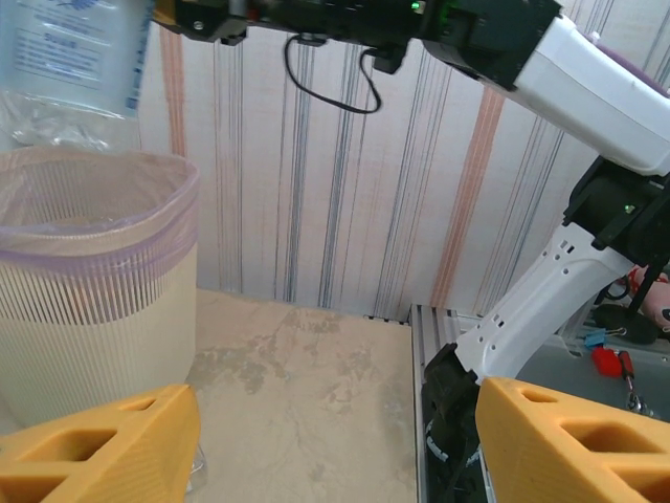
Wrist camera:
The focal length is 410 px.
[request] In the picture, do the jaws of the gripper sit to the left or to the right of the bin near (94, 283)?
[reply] Right
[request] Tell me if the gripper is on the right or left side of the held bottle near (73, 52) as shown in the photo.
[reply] Right
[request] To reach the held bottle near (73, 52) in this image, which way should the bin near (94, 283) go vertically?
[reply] Up
